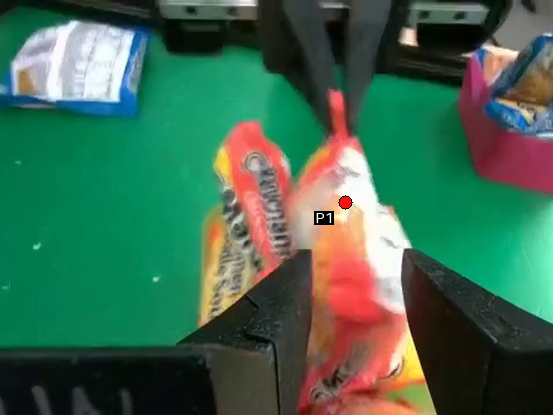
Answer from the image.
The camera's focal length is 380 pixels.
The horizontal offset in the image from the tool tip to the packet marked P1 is 0.6 centimeters left.
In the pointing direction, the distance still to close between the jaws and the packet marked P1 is 1.4 centimeters.
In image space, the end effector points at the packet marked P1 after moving up.
